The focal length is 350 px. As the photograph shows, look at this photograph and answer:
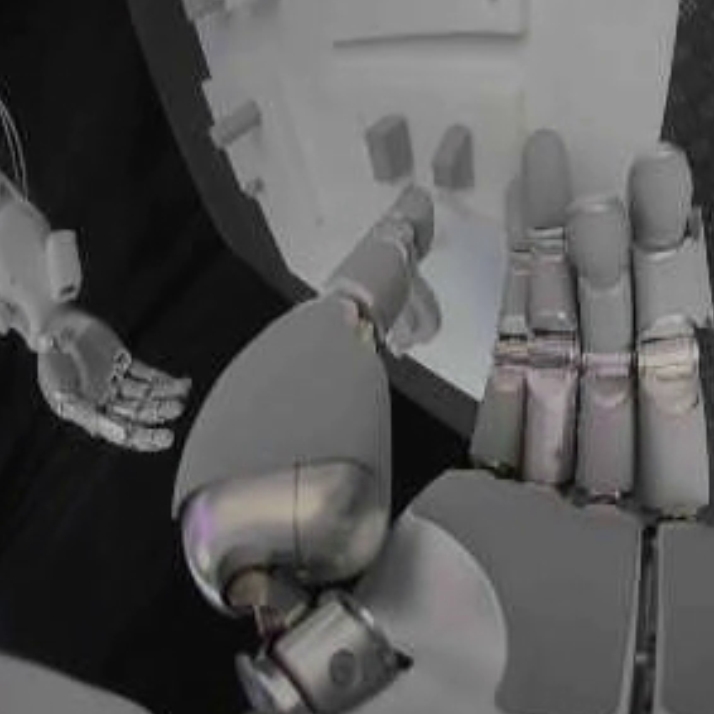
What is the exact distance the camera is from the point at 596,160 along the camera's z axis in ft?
0.284

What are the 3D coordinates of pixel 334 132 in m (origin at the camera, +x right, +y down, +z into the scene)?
(-0.018, -0.103, 0.185)

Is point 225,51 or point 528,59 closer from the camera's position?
point 528,59

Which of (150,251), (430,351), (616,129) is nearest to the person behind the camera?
(616,129)

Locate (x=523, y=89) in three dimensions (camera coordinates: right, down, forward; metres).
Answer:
(0.052, -0.071, 0.089)

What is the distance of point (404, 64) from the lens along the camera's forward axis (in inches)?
4.72

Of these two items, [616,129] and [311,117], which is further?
[311,117]

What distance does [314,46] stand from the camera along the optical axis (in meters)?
0.154

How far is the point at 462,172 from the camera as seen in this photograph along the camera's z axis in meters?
0.116

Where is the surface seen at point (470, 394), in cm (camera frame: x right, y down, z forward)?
(9.4, 2.7, 27.8)

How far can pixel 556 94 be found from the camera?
0.274 ft

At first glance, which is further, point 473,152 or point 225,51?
point 225,51

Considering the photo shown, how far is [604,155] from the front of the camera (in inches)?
3.29

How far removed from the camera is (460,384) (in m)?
0.275

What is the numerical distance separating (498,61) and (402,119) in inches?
1.93

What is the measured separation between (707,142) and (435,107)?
0.100 m

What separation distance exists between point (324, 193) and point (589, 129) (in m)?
0.189

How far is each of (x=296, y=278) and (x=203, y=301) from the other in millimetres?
1092

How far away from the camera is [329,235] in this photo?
0.898 feet

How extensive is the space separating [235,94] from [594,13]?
9.92 inches

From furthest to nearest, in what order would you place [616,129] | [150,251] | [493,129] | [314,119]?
[150,251], [314,119], [493,129], [616,129]

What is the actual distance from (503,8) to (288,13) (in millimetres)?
133

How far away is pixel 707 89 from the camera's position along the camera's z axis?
0.151ft
